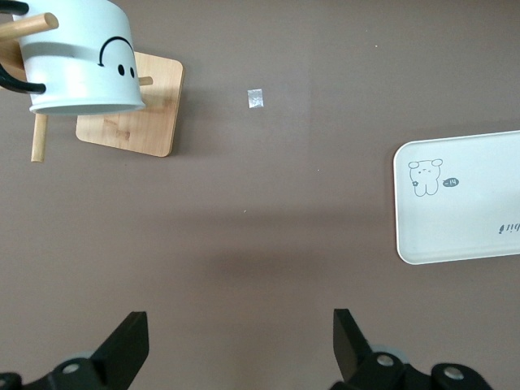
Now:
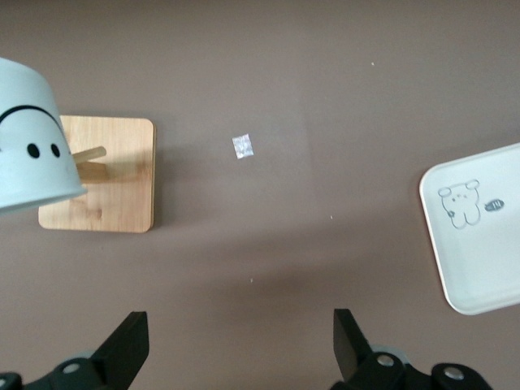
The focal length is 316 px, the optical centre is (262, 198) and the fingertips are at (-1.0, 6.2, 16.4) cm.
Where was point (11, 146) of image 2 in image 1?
[109, 64]
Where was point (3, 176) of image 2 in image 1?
[103, 83]
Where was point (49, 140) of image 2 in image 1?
[129, 65]
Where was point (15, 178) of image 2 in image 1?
[109, 86]
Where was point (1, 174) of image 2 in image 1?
[102, 82]
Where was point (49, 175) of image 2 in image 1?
[127, 89]
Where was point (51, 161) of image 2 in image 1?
[129, 80]
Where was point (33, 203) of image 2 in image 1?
[114, 106]
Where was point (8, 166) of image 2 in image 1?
[106, 77]
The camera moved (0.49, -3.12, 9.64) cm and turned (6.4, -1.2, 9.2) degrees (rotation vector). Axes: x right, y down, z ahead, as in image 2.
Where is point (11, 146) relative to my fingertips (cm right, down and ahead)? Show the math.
Match in image 1: (109, 64)
Lens distortion: small
Corrected for the turn = (109, 64) rotated by (-6.4, 1.2, -9.2) degrees = (106, 129)
Parallax in x = 106 - 11 = 95 px
Pixels from centre = 106 - 262 = -156 px
Depth = (focal length · move right - pixels from centre · move ahead) / parallax = (316 · 0.49 - (-156) · 9.64) / 95 = (154.84 - (-1503.84)) / 95 = 1658.68 / 95 = 17.5 cm
Right of the camera ≈ -14.1 cm
Down from the camera ≈ -2.9 cm
From the fingertips = (right, down, depth) - fingertips = (-14.1, -2.9, 17.5) - (-1.0, 6.2, 16.4) = (-13.1, -9.1, 1.1) cm
Is that point where the fingertips would close? no
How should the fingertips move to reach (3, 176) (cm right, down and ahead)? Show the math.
Match in image 1: (103, 83)
Lens distortion: small
Corrected for the turn = (103, 83) rotated by (-6.4, 1.2, -9.2) degrees = (103, 147)
Parallax in x = 103 - 3 = 100 px
Pixels from centre = 103 - 262 = -159 px
Depth = (focal length · move right - pixels from centre · move ahead) / parallax = (316 · 0.49 - (-159) · 9.64) / 100 = (154.84 - (-1532.76)) / 100 = 1687.6 / 100 = 16.9 cm
Right of the camera = (x - centre x) · depth / focal length = (3 - 262) · 16.9 / 316 = -13.9 cm
Down from the camera = (y - centre y) · depth / focal length = (176 - 198) · 16.9 / 316 = -1.2 cm
From the fingertips = (right, down, depth) - fingertips = (-13.9, -1.2, 16.9) - (-1.0, 6.2, 16.4) = (-12.9, -7.4, 0.5) cm
Is that point where the fingertips would close? no
